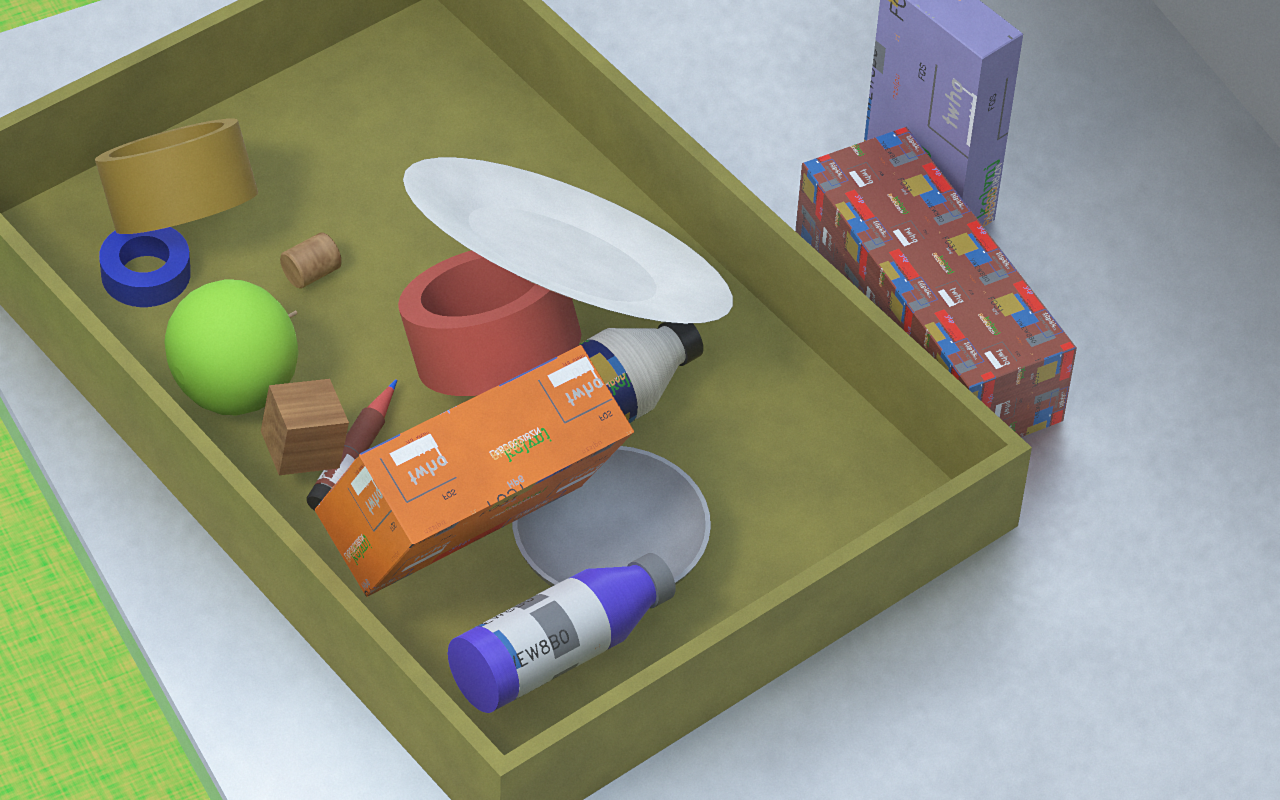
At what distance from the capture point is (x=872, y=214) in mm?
2487

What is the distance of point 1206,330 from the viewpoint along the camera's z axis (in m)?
2.530

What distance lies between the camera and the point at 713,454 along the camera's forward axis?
244.2cm

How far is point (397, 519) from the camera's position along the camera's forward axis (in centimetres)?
222.5

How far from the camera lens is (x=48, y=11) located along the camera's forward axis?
376.5 centimetres

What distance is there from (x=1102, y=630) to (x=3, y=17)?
1.724 m

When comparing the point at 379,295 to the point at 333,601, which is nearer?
the point at 333,601

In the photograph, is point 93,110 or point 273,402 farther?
point 93,110

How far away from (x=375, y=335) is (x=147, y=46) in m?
0.250

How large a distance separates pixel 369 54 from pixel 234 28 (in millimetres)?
112

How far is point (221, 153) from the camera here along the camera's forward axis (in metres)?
2.471

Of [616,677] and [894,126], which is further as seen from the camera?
[894,126]

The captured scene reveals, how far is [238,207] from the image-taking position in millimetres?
2564

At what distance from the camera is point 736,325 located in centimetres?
251.3

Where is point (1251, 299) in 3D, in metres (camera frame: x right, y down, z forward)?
(0.396, -0.065, 2.549)

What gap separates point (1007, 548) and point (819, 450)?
0.134 metres

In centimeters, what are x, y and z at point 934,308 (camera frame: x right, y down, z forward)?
(18.2, -5.7, 243.7)

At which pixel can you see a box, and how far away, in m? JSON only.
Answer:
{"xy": [948, 89], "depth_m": 2.487}
